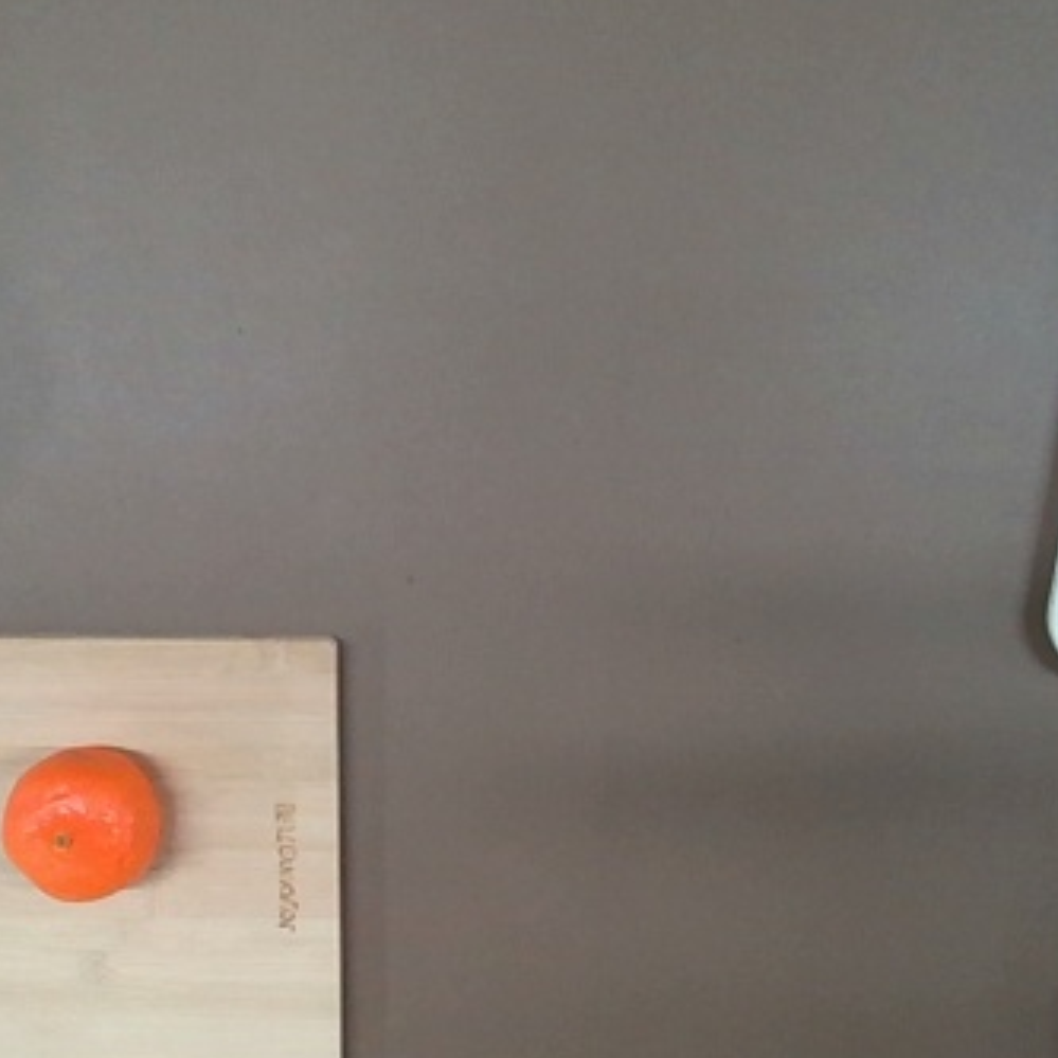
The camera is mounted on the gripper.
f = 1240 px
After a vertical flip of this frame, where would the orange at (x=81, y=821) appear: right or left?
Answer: left
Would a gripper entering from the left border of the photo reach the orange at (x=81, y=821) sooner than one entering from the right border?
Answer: yes
